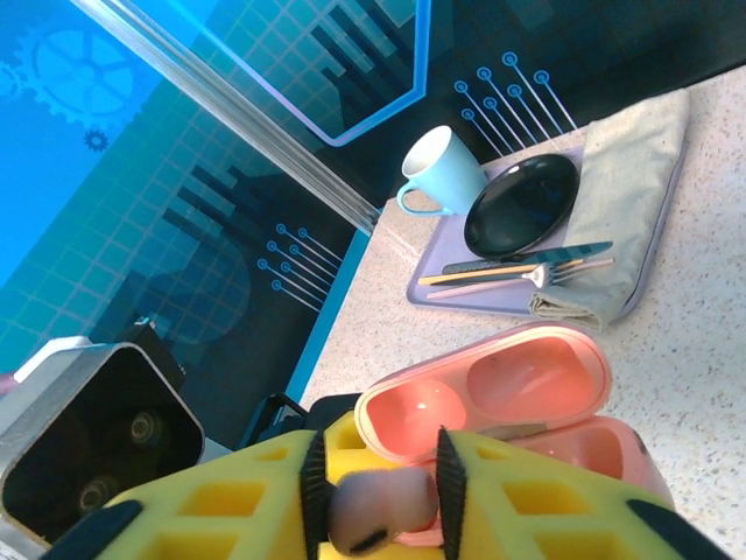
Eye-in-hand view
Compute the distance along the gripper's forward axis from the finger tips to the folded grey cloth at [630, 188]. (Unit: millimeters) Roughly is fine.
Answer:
~354 millimetres.
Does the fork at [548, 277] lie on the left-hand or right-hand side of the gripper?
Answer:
Right.
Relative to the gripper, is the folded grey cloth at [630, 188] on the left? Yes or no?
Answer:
No.
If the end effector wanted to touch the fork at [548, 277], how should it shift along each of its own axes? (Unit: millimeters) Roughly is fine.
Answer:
Right 166 millimetres, down 118 millimetres, forward 334 millimetres.
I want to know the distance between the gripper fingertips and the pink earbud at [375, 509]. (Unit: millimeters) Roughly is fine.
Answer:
~12 millimetres.
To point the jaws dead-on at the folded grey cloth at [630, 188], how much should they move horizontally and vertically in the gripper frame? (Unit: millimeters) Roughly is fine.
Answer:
Right 236 millimetres, down 35 millimetres.
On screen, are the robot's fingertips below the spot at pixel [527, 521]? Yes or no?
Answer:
No.
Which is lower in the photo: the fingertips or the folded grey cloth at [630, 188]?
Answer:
The fingertips.
